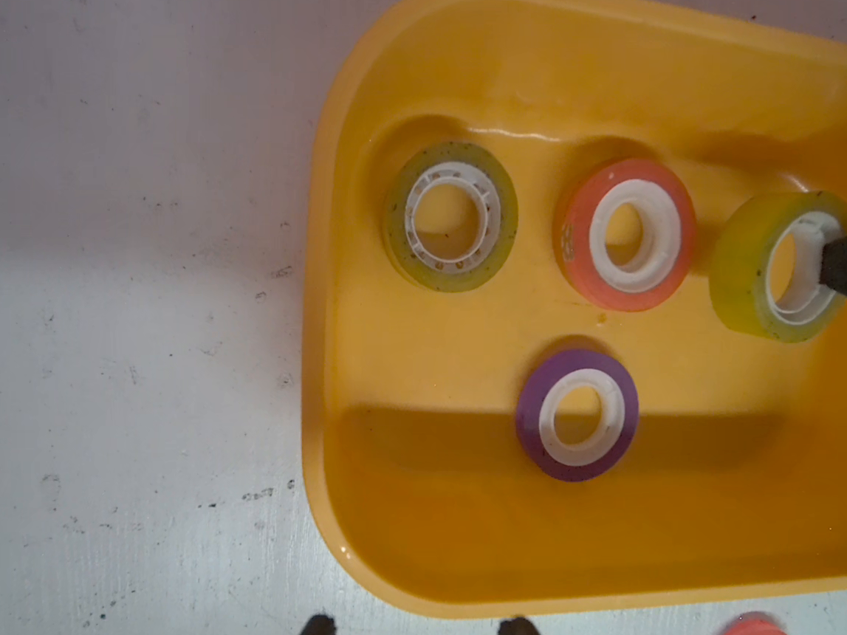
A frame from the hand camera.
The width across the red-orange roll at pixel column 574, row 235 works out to 5.4 centimetres.
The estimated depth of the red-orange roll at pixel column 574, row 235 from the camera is 19.3 centimetres.
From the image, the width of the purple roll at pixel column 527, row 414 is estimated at 5.5 centimetres.
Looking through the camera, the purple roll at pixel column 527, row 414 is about 20.8 centimetres away.
